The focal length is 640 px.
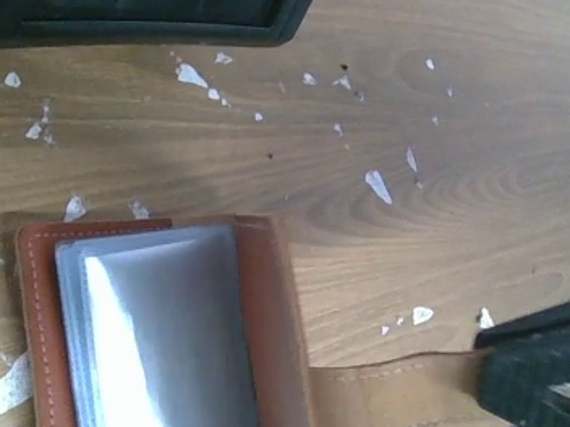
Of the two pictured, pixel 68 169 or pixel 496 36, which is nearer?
pixel 68 169

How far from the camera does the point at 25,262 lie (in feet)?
0.583

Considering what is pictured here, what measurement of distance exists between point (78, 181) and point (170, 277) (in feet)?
0.139

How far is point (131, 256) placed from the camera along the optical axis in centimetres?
18.1

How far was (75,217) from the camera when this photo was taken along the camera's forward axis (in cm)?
19.4

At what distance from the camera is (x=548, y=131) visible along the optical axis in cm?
46.5

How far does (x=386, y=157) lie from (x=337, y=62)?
53 mm

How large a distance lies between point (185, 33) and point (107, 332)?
0.305 ft

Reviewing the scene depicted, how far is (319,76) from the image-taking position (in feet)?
0.946

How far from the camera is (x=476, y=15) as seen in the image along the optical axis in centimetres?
40.6

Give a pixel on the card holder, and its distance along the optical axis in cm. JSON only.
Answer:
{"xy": [297, 392], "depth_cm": 17.4}

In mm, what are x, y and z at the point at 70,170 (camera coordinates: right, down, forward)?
(-67, -13, 195)

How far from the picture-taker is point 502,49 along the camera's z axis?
0.428m

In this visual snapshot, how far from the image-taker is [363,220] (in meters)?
0.298

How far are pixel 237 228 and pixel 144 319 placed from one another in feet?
0.150

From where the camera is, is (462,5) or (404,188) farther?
(462,5)

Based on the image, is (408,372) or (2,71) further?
(2,71)

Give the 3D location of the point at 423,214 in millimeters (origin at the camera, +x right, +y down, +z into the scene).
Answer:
(72, 1, 336)
